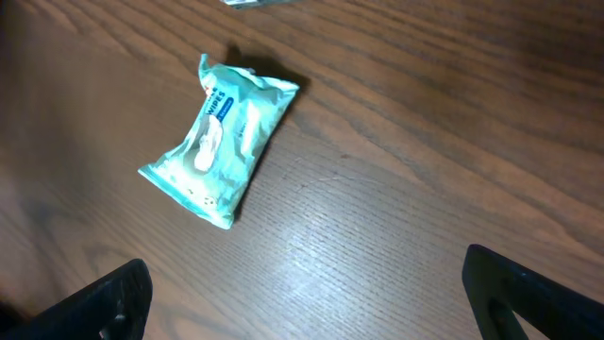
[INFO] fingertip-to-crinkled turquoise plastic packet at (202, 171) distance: 5.4 in
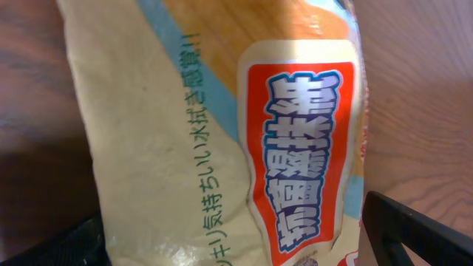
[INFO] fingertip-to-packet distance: 2.0 in
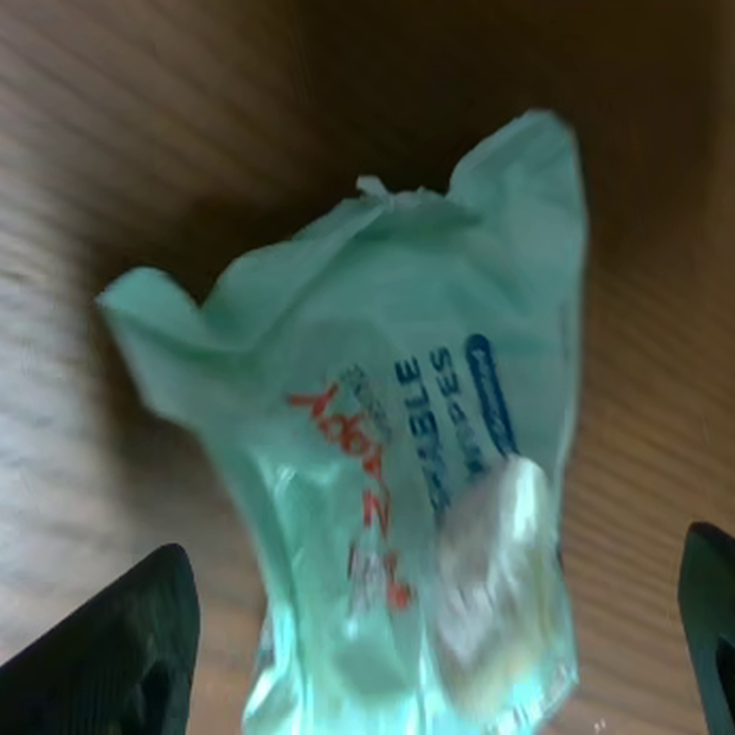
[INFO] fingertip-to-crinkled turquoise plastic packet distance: 1.3 in
